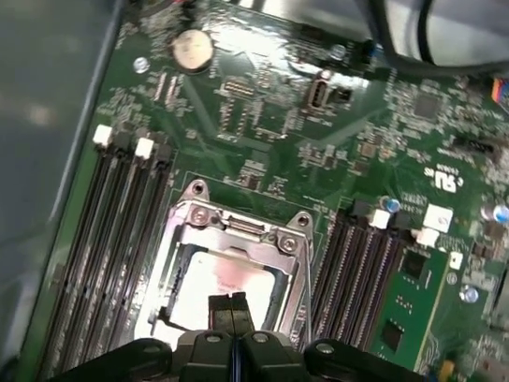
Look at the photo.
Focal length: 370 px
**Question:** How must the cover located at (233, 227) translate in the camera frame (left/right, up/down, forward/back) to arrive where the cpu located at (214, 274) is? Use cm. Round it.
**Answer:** left: 1 cm; down: 2 cm; back: 0 cm

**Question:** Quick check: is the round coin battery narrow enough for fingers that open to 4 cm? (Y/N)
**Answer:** Y

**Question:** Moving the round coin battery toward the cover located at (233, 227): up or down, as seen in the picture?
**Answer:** down

